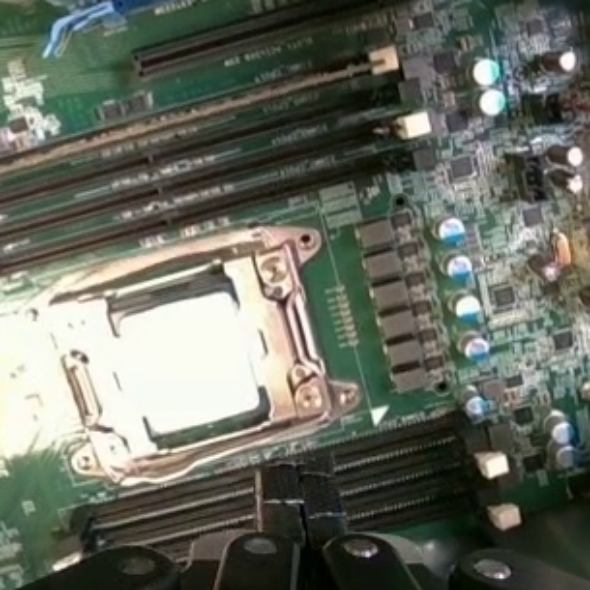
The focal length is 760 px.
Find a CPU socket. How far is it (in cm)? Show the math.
Position in the image: (188, 356)
Endpoints: (63, 387), (309, 327)
Apparent span = √((309 − 63)² + (387 − 327)²) = 253 px
Real span ≈ 8.5 cm
Depth = focal length × real span ÷ apparent span = 760 × 8.5 ÷ 253 = 25.5 cm
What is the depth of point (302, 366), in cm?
25.6
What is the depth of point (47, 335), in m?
0.256
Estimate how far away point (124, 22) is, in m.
0.233
